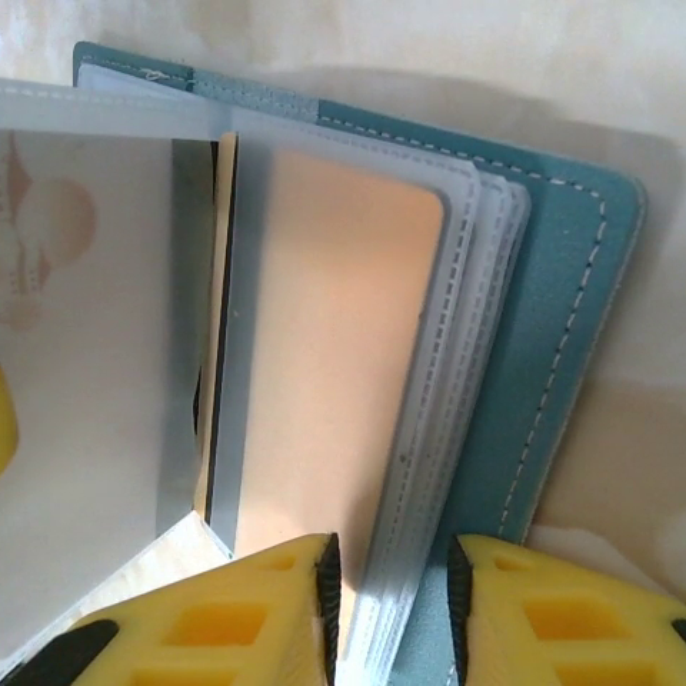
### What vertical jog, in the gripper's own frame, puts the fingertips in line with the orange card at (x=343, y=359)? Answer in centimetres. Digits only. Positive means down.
-3

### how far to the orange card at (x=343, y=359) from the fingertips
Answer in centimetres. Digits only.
3

